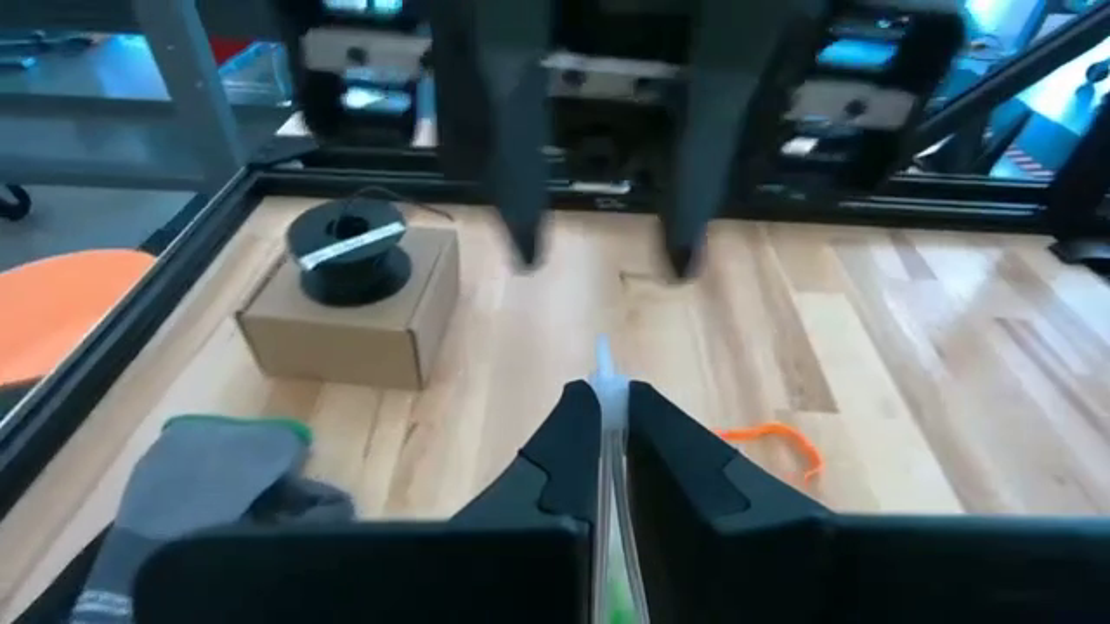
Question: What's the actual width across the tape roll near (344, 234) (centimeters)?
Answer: 5.5 cm

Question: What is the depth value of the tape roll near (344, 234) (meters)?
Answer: 0.323 m

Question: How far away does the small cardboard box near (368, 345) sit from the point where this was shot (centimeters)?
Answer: 32.5 cm

